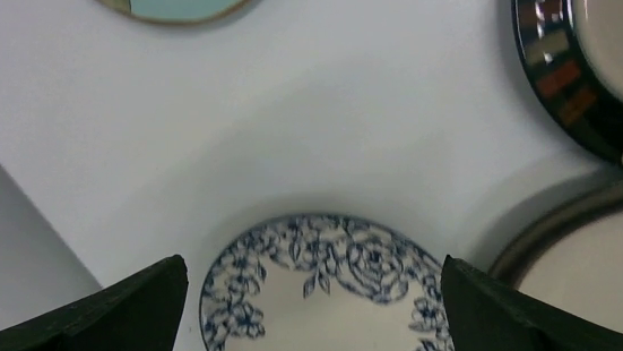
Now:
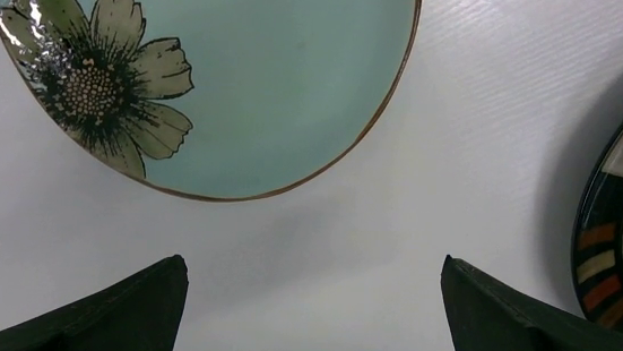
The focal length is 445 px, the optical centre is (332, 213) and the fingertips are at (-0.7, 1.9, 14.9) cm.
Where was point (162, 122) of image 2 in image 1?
out of view
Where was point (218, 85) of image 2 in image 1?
out of view
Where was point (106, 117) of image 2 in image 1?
out of view
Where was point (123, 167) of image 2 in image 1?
[113, 3]
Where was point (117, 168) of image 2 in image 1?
[108, 4]
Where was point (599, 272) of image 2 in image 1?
[552, 56]
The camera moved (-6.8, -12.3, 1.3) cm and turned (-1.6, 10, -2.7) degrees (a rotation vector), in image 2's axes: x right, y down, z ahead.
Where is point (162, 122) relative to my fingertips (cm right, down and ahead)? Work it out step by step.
Match in image 1: out of view, so can't triangulate
Depth ≈ 23.9 cm
Right of the camera = (x - centre x) × depth / focal length = (162 - 332) × 23.9 / 445 = -9.1 cm
Down from the camera = (y - centre y) × depth / focal length = (122 - 213) × 23.9 / 445 = -4.9 cm
From the fingertips = (right, down, depth) - fingertips = (-9.1, -4.9, 23.9) - (-0.7, 1.9, 14.9) = (-8.4, -6.8, 9.0) cm
Between the fingers? no
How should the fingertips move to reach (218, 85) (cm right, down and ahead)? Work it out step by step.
Match in image 1: out of view, so can't triangulate
Depth ≈ 23.3 cm
Right of the camera = (x - centre x) × depth / focal length = (218 - 332) × 23.3 / 445 = -6.0 cm
Down from the camera = (y - centre y) × depth / focal length = (85 - 213) × 23.3 / 445 = -6.7 cm
From the fingertips = (right, down, depth) - fingertips = (-6.0, -6.7, 23.3) - (-0.7, 1.9, 14.9) = (-5.3, -8.6, 8.4) cm
Between the fingers? no
